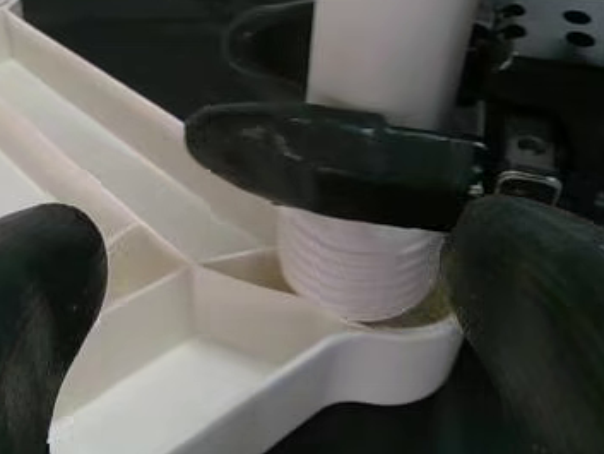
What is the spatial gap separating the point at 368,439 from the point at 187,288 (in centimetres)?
7.3

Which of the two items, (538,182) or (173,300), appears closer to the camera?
(538,182)

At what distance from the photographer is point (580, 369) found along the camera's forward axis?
0.073 m

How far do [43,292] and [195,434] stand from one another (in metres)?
0.106

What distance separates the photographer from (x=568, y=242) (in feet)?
0.262

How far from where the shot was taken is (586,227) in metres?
0.083

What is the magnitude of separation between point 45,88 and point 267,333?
0.201 m

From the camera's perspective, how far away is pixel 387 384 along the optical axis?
0.706ft

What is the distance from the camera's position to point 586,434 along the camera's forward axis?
0.237 feet

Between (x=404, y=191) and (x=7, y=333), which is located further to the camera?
(x=404, y=191)

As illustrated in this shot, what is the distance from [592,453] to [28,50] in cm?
35.2

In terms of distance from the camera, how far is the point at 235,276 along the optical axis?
22.8 centimetres

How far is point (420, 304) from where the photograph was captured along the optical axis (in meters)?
0.216

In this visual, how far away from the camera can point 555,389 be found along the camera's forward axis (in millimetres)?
77

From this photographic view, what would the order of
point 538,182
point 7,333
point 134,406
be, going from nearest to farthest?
point 7,333 → point 538,182 → point 134,406

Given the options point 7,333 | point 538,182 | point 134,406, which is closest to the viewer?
point 7,333

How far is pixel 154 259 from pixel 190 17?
238 mm

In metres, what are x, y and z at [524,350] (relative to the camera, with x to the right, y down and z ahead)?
(0.025, 0.014, 0.083)

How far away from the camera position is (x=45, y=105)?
12.91 inches

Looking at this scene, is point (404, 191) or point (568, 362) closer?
point (568, 362)

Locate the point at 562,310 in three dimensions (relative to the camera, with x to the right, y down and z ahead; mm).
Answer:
(27, 9, 76)

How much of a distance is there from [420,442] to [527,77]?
114mm

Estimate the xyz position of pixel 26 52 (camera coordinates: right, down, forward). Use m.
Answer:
(-0.150, -0.095, 0.353)
